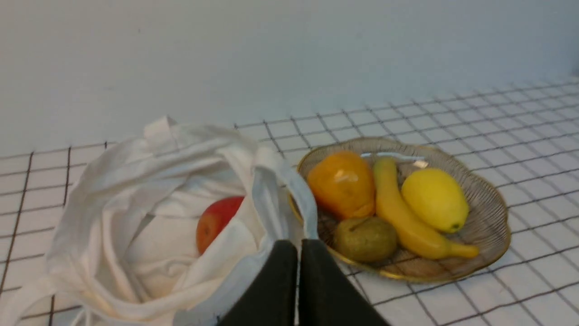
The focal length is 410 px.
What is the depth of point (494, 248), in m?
0.42
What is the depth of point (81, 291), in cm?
33.5
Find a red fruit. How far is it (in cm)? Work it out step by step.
Pixel: (219, 220)
Edge pixels: (196, 241), (234, 196)
Span in the image = sqrt((234 - 196)^2 + (241 - 196)^2) = 59 px
Physical span ≈ 5.7 cm
Distance from the camera = focal length * physical span / span in the image = 410 * 5.7 / 59 = 39.6 cm
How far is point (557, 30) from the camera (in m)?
0.76
